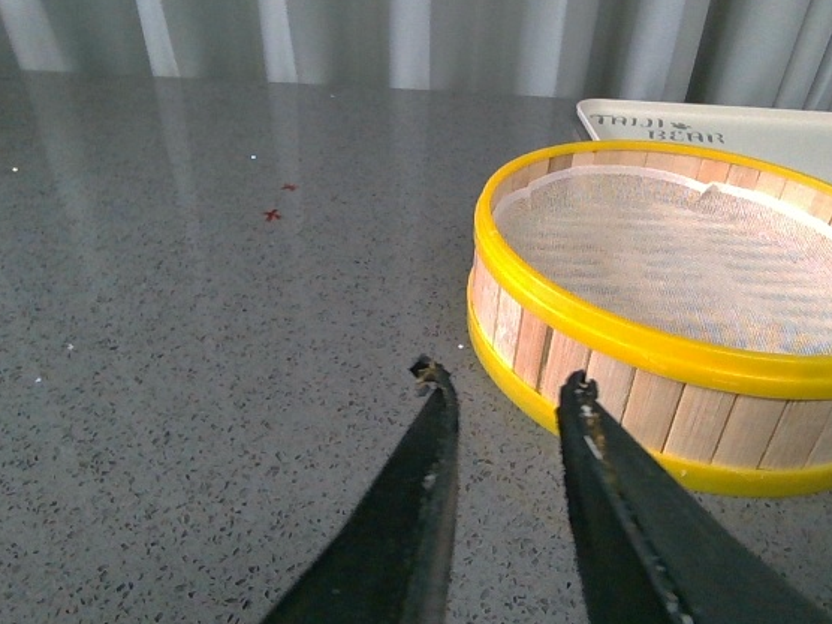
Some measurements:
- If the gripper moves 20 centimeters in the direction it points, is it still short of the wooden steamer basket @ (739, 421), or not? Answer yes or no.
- no
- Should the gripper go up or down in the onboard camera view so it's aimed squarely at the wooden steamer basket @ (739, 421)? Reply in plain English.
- For the jaws to point directly at the wooden steamer basket @ (739, 421), the camera frame direction is down.
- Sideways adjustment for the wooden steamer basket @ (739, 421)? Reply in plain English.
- Centering the tool tip on the wooden steamer basket @ (739, 421) calls for a sideways translation of 9.6 centimeters to the right.
